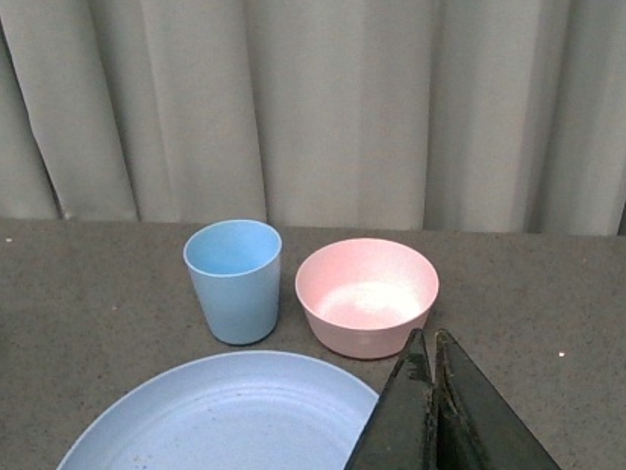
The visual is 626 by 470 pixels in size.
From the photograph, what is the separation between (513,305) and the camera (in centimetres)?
54.5

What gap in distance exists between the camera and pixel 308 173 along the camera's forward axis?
642mm

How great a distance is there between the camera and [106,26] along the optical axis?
582 mm

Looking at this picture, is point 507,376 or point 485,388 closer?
point 485,388

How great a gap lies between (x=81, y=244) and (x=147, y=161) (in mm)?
112

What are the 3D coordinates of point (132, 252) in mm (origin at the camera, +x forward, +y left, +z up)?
(642, 185, -17)

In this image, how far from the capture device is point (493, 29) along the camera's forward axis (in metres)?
0.54

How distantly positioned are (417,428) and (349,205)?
1.900ft

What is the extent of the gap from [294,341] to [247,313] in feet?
0.18

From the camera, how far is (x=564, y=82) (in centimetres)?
59.1

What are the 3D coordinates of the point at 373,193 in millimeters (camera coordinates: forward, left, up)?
(637, -65, 44)

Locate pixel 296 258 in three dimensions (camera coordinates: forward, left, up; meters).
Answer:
(0.624, 0.016, -0.024)

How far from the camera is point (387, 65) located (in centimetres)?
55.2

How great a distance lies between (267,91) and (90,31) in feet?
0.57

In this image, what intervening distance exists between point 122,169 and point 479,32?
39.6 centimetres

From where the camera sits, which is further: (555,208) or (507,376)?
(555,208)

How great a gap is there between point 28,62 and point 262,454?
0.41 meters

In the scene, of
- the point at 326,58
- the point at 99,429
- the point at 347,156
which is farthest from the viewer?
the point at 347,156

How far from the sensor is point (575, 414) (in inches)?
17.30

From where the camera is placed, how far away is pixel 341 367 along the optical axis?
493mm

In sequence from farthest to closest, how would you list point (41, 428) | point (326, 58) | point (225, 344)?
point (326, 58), point (225, 344), point (41, 428)

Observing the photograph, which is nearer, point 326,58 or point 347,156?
point 326,58

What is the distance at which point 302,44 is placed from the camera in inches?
22.13
